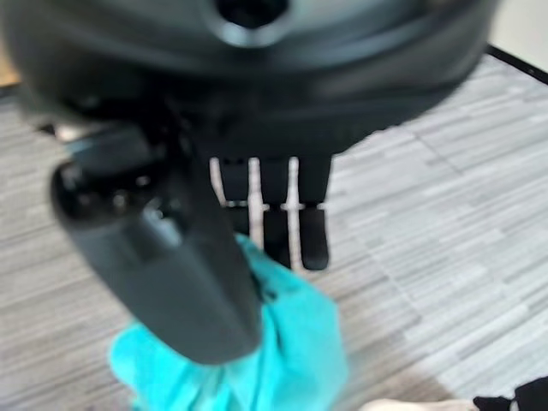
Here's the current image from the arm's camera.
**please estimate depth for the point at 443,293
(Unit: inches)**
24.1 in

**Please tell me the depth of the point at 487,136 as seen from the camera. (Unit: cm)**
89.1 cm

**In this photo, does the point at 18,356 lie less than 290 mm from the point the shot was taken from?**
no

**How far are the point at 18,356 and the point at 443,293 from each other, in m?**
0.986 m

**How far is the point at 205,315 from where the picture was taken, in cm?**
7.5 cm

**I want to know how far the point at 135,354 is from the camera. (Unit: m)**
0.104 m

